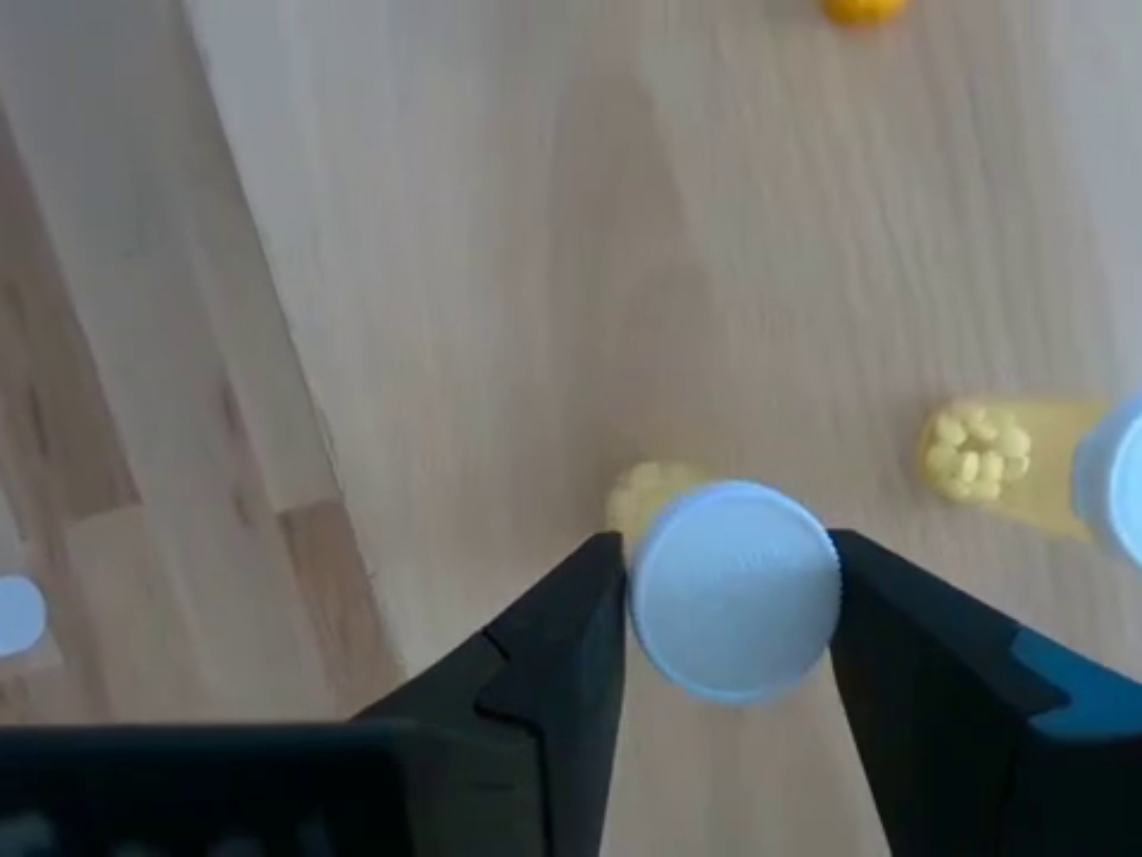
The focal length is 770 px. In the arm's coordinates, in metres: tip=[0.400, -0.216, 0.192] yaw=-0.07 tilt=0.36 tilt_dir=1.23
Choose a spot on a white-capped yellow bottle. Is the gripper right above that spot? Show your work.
White-capped yellow bottle: pixel (733, 591)
Going straight down, the gripper lands at: (736, 561)
Offset right in the image ≈ -0.004 m
Offset up in the image ≈ 0.000 m
Image right, in the arm's axes = (cos(yaw), sin(yaw)) = (cos(-0.07), sin(-0.07)) = (0.998, -0.070)
Image up, in the arm's axes = (-sin(yaw), cos(yaw)) = (0.070, 0.998)
Move = offset right * image right + offset up * image up = -0.004 * (0.998, -0.070) + 0.000 * (0.070, 0.998) = (-0.004, 0.000) m
New position = tip + move = (0.400, -0.216) + (-0.004, 0.000) = (0.396, -0.216) m
Distance to move = sqrt((-0.004)^2 + 0.000^2) = 0.004 m
Lined up (within 0.02 m)? 0.004 < 0.02, so yes
